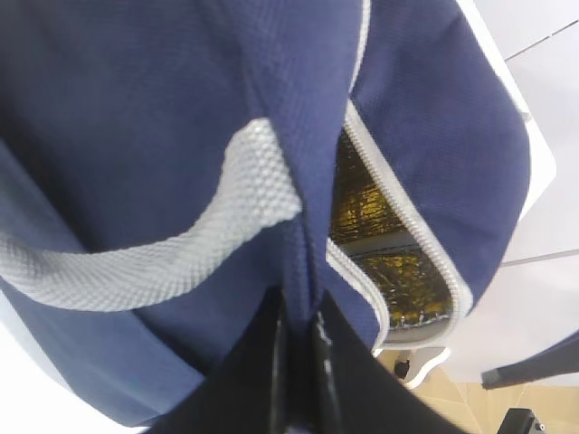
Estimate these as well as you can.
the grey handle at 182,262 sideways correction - 26 millimeters left
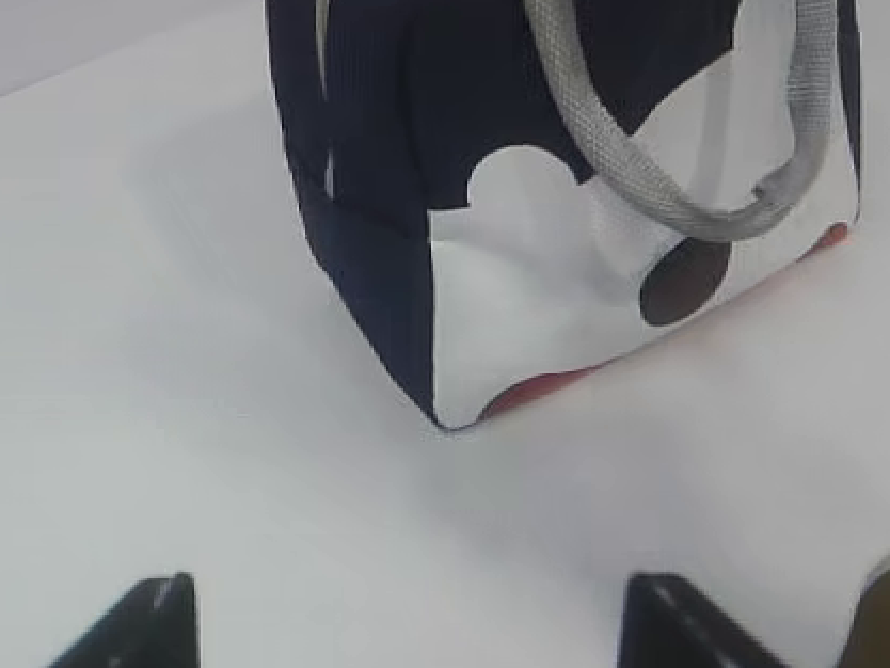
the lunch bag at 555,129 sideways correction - 51 millimeters right
